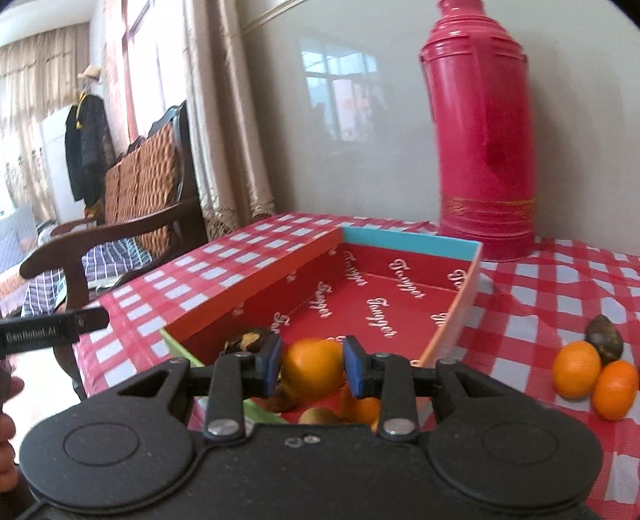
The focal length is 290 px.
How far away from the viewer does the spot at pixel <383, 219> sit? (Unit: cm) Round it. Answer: About 54 centimetres.
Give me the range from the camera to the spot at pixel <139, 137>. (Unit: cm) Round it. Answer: About 120 centimetres.
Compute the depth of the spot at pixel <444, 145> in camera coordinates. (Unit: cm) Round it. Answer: About 33 centimetres.
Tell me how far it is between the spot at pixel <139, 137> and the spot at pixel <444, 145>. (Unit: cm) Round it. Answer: About 145 centimetres.
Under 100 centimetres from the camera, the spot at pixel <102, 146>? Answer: No.
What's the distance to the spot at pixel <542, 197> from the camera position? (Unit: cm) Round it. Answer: About 36 centimetres.
